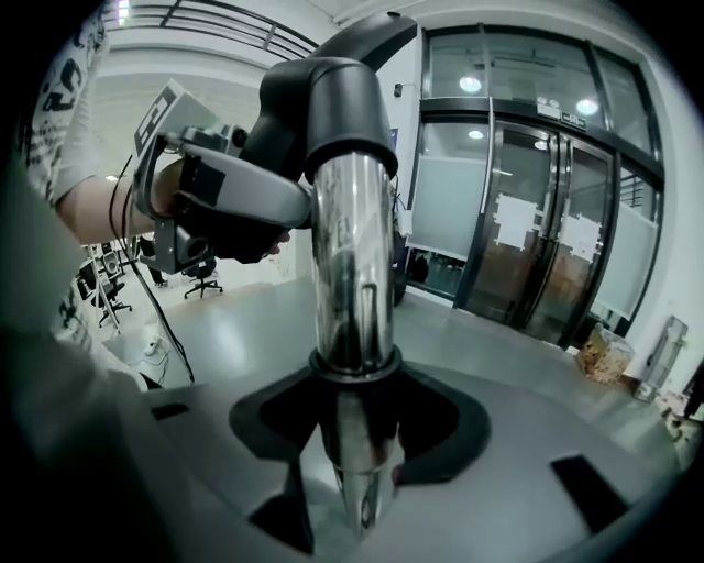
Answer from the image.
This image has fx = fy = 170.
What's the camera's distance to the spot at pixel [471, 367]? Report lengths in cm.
118.5 centimeters

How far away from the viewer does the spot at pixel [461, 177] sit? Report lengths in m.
1.810 meters

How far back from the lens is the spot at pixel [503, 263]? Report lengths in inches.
68.2 inches

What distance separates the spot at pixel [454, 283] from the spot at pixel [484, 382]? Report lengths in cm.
145.2 centimeters

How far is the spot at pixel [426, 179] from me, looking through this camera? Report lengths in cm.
209.0 centimeters

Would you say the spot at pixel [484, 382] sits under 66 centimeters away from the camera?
no

